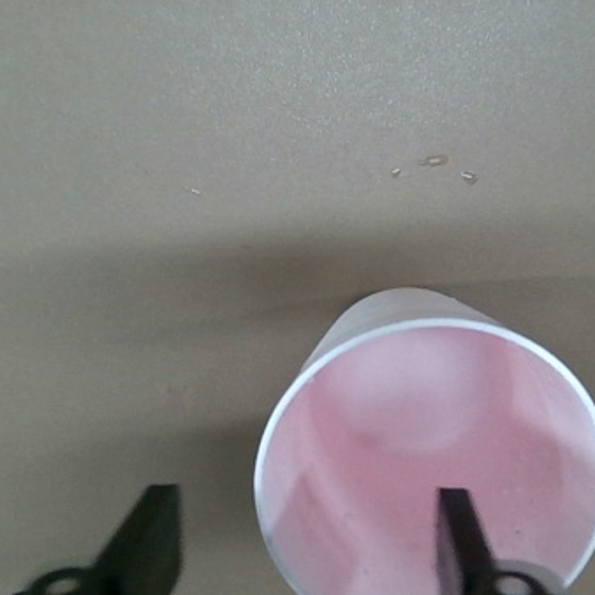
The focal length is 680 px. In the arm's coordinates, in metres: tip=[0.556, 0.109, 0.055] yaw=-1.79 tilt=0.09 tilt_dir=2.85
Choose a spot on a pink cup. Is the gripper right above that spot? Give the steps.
Pink cup: pixel (418, 396)
Going straight down, the gripper lands at: (307, 520)
Offset right in the image ≈ 0.032 m
Offset up in the image ≈ 0.007 m
Image right, in the arm's axes = (cos(yaw), sin(yaw)) = (cos(-1.79), sin(-1.79)) = (-0.217, -0.976)
Image up, in the arm's axes = (-sin(yaw), cos(yaw)) = (0.976, -0.217)
Move = offset right × image right + offset up × image up = 0.032 × (-0.217, -0.976) + 0.007 × (0.976, -0.217) = (0.000, -0.033) m
Target = tip + move = (0.556, 0.109) + (0.000, -0.033) = (0.556, 0.076) m
Length of the move = √(0.000² + (-0.033)²) = 0.033 m
Lined up (within 0.02 m)? 0.033 ≥ 0.02, so no
